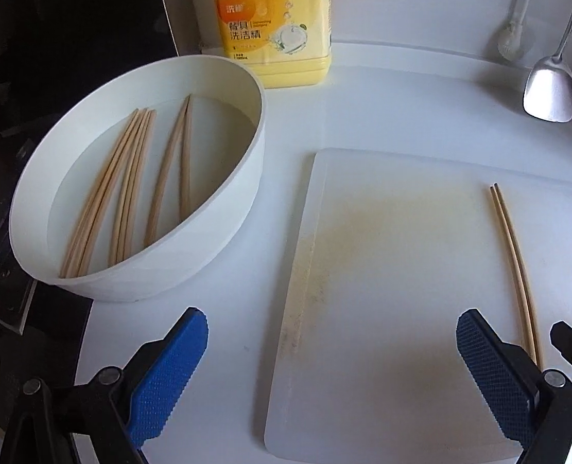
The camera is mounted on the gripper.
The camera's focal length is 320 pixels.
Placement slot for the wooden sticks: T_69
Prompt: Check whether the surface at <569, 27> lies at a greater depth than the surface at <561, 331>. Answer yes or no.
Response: yes

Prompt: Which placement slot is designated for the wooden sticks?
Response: The designated placement slot for the wooden sticks is T_69.

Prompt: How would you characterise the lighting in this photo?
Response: The scene is lit by soft, fairly even light, with the upper left corner remaining dark.

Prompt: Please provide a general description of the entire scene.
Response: A white basin holding several thin wooden sticks stands on a pale surface beside a stained, translucent white board on which two more sticks rest. A yellow bottle stands behind the basin, and a metal utensil is partly visible at the upper right. Black and blue gripper fingers extend into view from the lower edge.

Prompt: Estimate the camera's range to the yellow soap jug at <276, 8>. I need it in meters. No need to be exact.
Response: Roughly 0.29 m from the viewpoint.

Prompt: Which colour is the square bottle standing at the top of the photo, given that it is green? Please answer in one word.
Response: Yellow

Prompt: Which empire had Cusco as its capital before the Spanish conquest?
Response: Cusco was the capital of the Inca Empire.

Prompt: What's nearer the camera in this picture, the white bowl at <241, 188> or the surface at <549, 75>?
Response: The white bowl at <241, 188>.

